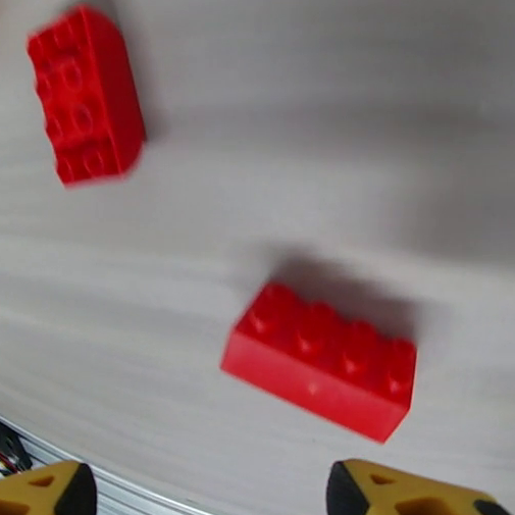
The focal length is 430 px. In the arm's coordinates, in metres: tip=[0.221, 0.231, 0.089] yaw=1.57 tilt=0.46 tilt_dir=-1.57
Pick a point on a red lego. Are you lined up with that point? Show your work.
Red lego: at (318, 360)
Going straight down, the gripper lands at: (295, 365)
Error right in the image ≈ 0.006 m
Error up in the image ≈ 0.001 m
Image right, in the arm's axes = (cos(yaw), sin(yaw)) = (cos(1.57), sin(1.57)) = (0.001, 1.000)
Image up, in the arm's axes = (-sin(yaw), cos(yaw)) = (-1.000, 0.001)
Move = error right × image right + error up × image up = 0.006 × (0.001, 1.000) + 0.001 × (-1.000, 0.001) = (-0.001, 0.006) m
Goal = tip + move = (0.221, 0.231) + (-0.001, 0.006) = (0.220, 0.237) m
Length of the move = √((-0.001)² + 0.006²) = 0.006 m
Lined up (within 0.02 m)? 0.006 < 0.02, so yes
